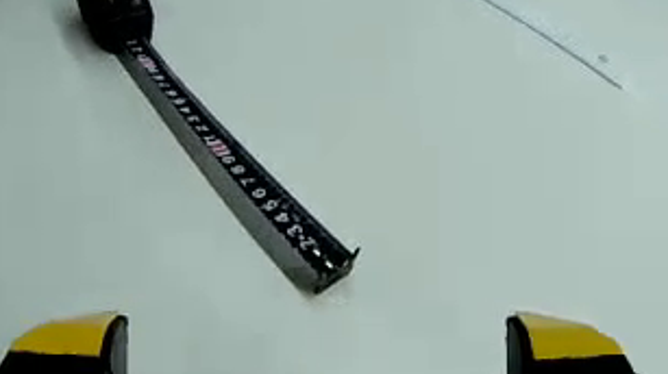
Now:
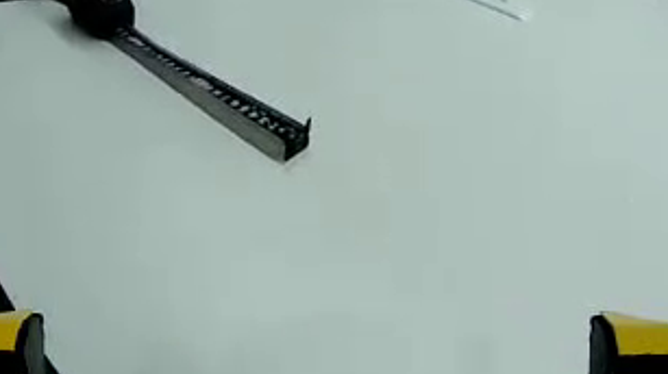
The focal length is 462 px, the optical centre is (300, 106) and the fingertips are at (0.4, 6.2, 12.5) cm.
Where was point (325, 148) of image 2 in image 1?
[370, 276]
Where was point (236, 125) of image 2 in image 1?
[255, 225]
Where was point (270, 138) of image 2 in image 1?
[299, 259]
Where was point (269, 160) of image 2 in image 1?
[292, 289]
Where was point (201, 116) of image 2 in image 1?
[214, 198]
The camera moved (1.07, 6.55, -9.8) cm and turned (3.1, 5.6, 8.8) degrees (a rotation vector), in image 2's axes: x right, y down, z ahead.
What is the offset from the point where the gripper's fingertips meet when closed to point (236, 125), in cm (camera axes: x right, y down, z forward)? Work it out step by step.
Match in image 1: (255, 225)
Lens distortion: small
Corrected for the turn = (255, 225) rotated by (-3.1, -5.6, -8.8) degrees = (229, 263)
Shift in y = 263 − 125 = 138 px
Pixels from centre = 263 − 106 = 157 px
Depth = (focal length × move down − pixels from centre × move ahead) ÷ shift = (462 × 6.55 − 157 × (-9.8)) ÷ 138 = (3026.1 − (-1538.6)) ÷ 138 = 4564.7 ÷ 138 = 33.1 cm
Right of the camera = (x − centre x) × depth ÷ focal length = (236 − 300) × 33.1 ÷ 462 = -4.6 cm
Down from the camera = (y − centre y) × depth ÷ focal length = (125 − 106) × 33.1 ÷ 462 = 1.4 cm
From the fingertips = (right, down, depth) − fingertips = (-4.6, 1.4, 33.1) − (0.4, 6.2, 12.5) = (-5.0, -4.8, 20.6) cm
Between the fingers? no
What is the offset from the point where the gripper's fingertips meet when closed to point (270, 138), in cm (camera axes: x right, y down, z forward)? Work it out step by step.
Match in image 1: (299, 259)
Lens distortion: small
Corrected for the turn = (299, 259) rotated by (-3.1, -5.6, -8.8) degrees = (279, 289)
Shift in y = 289 − 138 = 151 px
Pixels from centre = 289 − 106 = 183 px
Depth = (focal length × move down − pixels from centre × move ahead) ÷ shift = (462 × 6.55 − 183 × (-9.8)) ÷ 151 = (3026.1 − (-1793.4)) ÷ 151 = 4819.5 ÷ 151 = 31.9 cm
Right of the camera = (x − centre x) × depth ÷ focal length = (270 − 300) × 31.9 ÷ 462 = -2.1 cm
Down from the camera = (y − centre y) × depth ÷ focal length = (138 − 106) × 31.9 ÷ 462 = 2.2 cm
From the fingertips = (right, down, depth) − fingertips = (-2.1, 2.2, 31.9) − (0.4, 6.2, 12.5) = (-2.5, -4.0, 19.4) cm
Between the fingers? no
